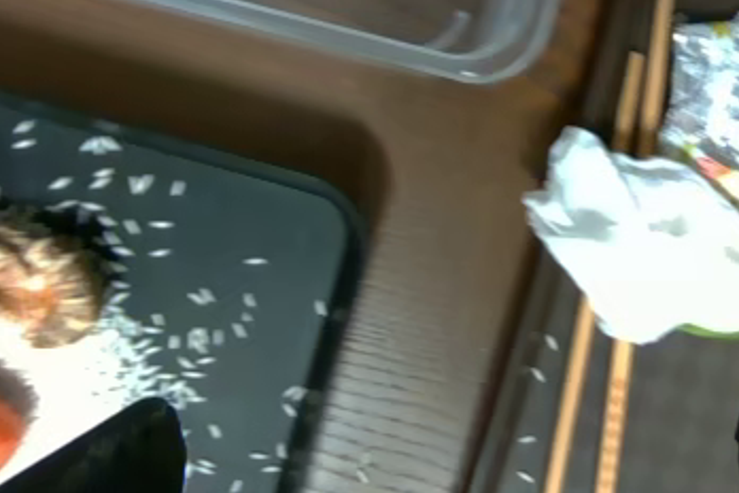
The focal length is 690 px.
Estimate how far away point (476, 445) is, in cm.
29.0
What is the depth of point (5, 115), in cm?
26.3
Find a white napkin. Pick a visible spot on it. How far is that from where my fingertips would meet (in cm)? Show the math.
Where the fingertips would meet: at (456, 432), depth ~ 9.5 cm
White napkin: at (667, 260), depth ~ 25.5 cm
Forward = object depth - fingertip depth = 25.5 - 9.5 = 16.0 cm
Right of the fingertips ~ 7.6 cm
Down from the fingertips ~ -0.7 cm
Total distance = sqrt(forward**2 + right**2 + down**2) = sqrt(16.0**2 + 7.6**2 + (-0.7)**2) = 17.7 cm
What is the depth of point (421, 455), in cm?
28.8
